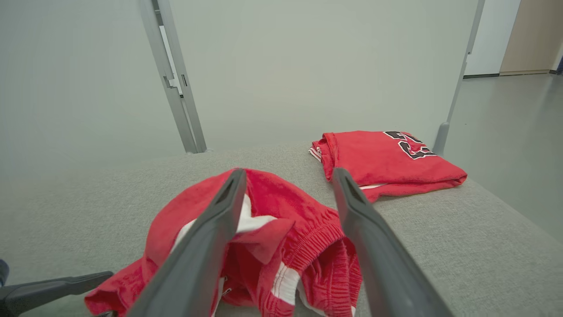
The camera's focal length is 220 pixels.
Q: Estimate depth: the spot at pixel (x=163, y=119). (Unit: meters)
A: 0.72 meters
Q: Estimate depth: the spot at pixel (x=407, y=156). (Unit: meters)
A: 0.35 meters
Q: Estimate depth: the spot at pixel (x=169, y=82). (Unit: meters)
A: 0.67 meters
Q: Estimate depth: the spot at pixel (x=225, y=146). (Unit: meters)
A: 0.79 meters
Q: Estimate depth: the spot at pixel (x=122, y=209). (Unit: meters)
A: 0.31 meters
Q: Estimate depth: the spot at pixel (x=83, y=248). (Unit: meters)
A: 0.25 meters
